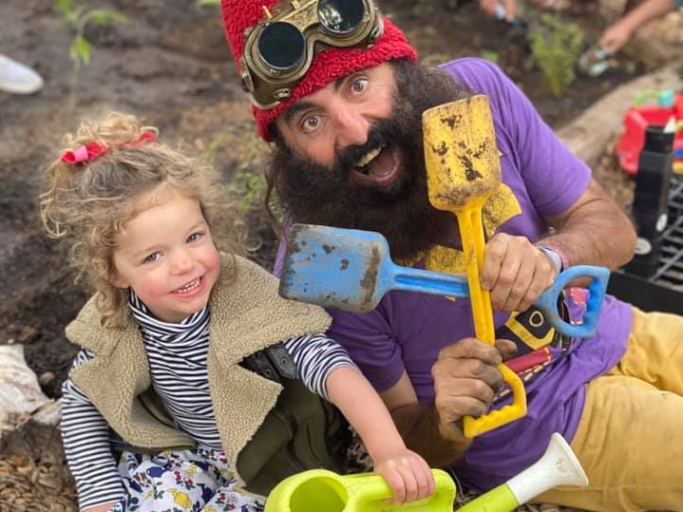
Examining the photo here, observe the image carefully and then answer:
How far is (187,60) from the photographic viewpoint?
461cm

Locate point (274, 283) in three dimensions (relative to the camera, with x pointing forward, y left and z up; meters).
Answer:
(2.05, 0.14, -0.06)

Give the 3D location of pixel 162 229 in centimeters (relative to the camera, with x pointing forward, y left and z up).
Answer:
(190, 36, 5)

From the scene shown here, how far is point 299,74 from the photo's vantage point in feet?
6.25

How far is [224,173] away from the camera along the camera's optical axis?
3.36 m

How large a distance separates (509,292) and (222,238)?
762 mm

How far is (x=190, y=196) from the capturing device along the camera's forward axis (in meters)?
1.96

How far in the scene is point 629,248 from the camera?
7.20 ft

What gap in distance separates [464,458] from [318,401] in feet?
1.20

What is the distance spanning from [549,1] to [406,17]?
799 millimetres

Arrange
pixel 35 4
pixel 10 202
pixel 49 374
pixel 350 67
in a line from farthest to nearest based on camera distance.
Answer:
1. pixel 35 4
2. pixel 10 202
3. pixel 49 374
4. pixel 350 67

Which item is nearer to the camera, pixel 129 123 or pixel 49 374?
pixel 129 123

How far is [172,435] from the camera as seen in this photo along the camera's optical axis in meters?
2.15

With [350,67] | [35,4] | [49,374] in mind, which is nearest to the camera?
[350,67]

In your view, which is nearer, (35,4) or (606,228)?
(606,228)

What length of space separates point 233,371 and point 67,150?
0.59m

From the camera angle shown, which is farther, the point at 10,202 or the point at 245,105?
the point at 245,105

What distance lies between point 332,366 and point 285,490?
1.22 ft

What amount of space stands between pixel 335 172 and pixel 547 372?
2.11 feet

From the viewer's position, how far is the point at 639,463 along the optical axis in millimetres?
2035

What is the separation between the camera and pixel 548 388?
2.08 m

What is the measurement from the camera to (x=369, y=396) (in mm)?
1837

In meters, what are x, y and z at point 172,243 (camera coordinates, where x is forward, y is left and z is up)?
(1.91, 0.34, 0.02)
